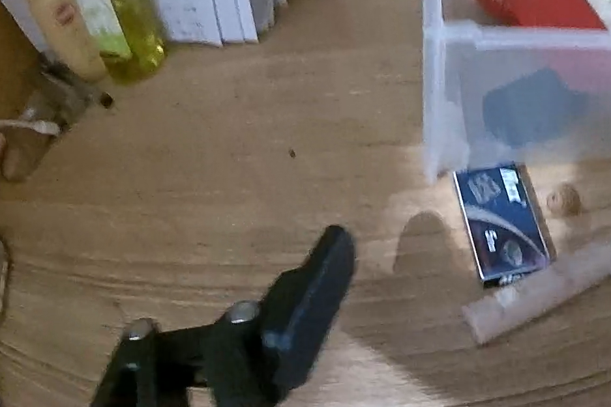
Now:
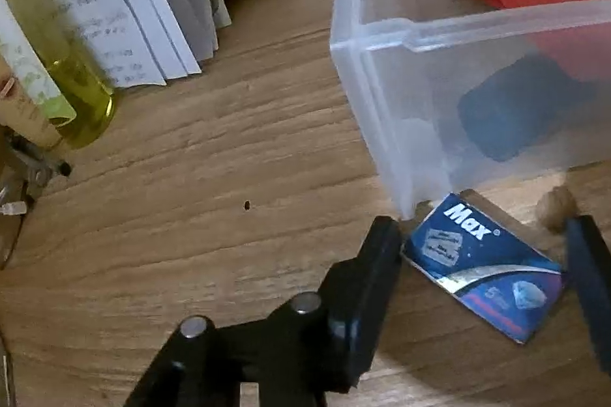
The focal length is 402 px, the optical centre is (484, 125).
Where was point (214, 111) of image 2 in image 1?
[266, 74]
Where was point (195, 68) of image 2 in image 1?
[253, 36]
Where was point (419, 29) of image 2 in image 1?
[480, 31]
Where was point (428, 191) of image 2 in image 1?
[451, 163]
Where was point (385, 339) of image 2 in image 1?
[399, 271]
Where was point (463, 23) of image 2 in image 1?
[508, 32]
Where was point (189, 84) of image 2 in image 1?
[243, 49]
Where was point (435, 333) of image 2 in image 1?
[440, 271]
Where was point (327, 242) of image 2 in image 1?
[361, 190]
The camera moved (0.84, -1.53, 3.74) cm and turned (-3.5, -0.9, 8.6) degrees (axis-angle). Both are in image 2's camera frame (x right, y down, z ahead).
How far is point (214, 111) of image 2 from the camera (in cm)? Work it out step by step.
Same point in image 1: (266, 74)
Lens distortion: too large to triangulate
Depth by eye ≈ 16.1 cm
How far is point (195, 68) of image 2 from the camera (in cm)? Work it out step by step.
Same point in image 1: (253, 36)
Lens distortion: too large to triangulate
Depth by eye ≈ 17.0 cm
